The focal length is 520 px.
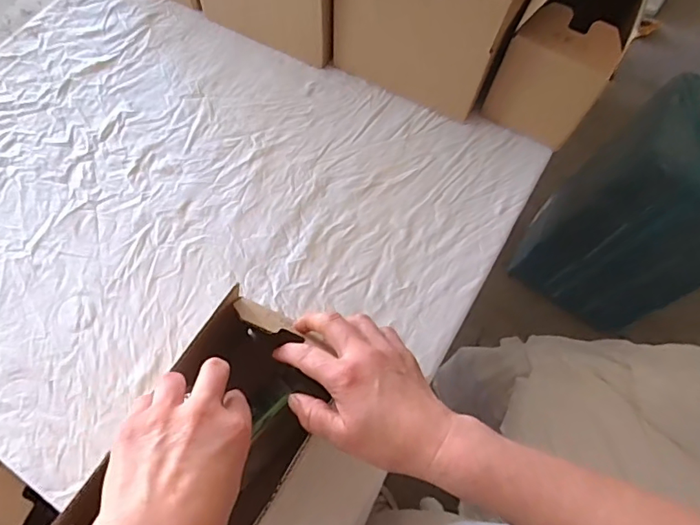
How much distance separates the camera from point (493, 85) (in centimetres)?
74.8

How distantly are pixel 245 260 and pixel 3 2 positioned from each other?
5.675ft

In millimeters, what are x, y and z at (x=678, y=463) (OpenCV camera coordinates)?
(500, 304, 834)

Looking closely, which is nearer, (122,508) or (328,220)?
(122,508)

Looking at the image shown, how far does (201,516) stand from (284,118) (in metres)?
0.609

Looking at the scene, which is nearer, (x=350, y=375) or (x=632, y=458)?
(x=350, y=375)

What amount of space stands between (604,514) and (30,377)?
60.8 centimetres

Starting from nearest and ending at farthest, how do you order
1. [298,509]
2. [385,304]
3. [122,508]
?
[122,508] → [298,509] → [385,304]

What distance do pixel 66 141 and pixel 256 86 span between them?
0.966 feet

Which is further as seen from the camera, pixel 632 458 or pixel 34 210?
pixel 632 458

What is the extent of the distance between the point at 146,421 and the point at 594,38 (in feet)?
2.181

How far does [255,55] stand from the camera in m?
0.820

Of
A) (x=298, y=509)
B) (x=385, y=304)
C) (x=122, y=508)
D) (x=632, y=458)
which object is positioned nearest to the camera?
(x=122, y=508)

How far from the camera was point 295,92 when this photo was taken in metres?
0.796

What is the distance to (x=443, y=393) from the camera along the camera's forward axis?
1.325 metres

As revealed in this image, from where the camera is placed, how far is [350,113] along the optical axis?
31.10 inches

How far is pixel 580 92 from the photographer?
677 millimetres

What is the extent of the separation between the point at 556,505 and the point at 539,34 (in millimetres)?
567

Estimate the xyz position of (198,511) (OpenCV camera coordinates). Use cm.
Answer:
(-8.1, 13.2, 28.3)

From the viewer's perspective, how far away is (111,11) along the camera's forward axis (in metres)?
0.827

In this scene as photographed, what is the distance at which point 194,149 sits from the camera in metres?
0.745

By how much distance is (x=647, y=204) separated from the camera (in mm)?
1066

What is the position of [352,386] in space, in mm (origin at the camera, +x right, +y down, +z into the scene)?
(1, 88, 381)
